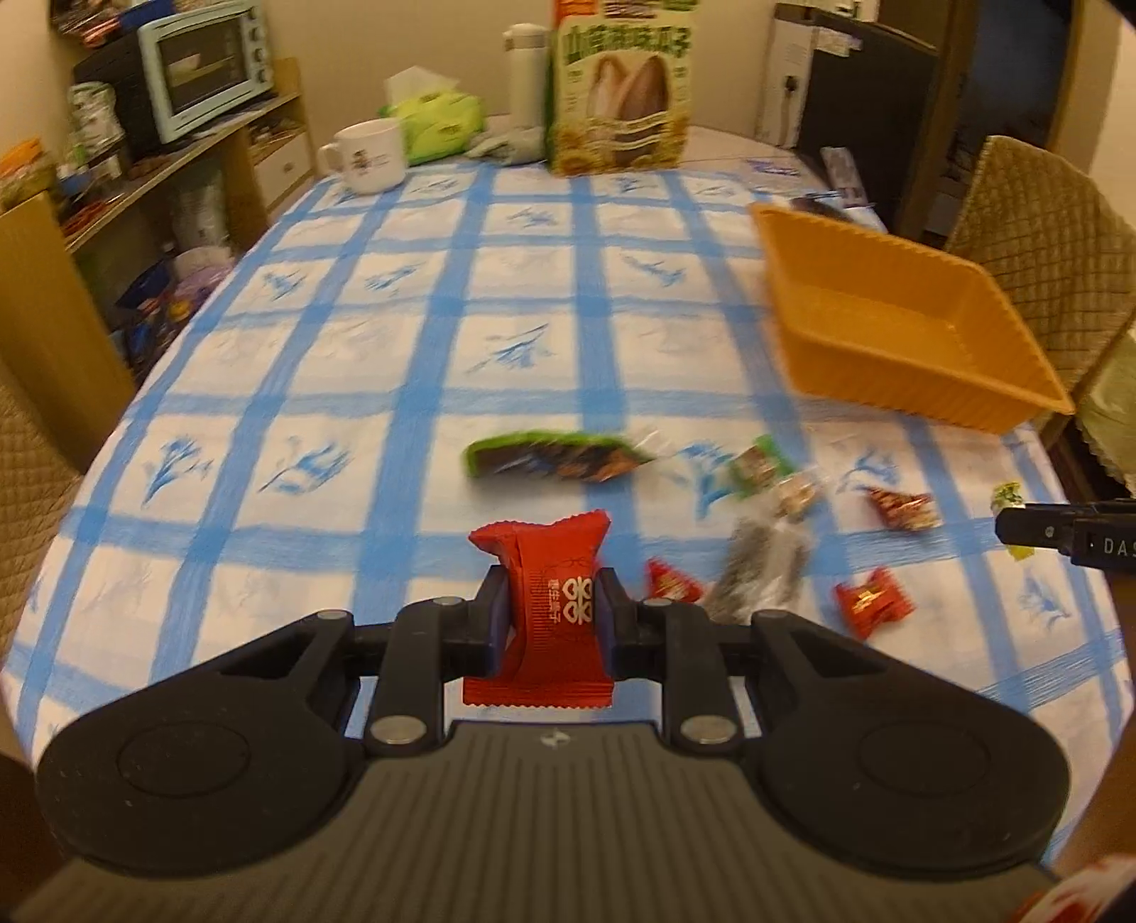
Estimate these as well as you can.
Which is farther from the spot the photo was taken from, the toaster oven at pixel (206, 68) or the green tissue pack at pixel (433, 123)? toaster oven
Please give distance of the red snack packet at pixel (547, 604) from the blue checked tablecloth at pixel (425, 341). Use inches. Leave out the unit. 11.3
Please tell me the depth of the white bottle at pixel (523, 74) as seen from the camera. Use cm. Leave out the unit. 66.4
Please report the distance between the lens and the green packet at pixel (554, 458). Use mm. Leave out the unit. 281
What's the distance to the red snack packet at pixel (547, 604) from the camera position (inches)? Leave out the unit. 5.5
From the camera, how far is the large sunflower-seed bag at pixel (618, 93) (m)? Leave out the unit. 0.532
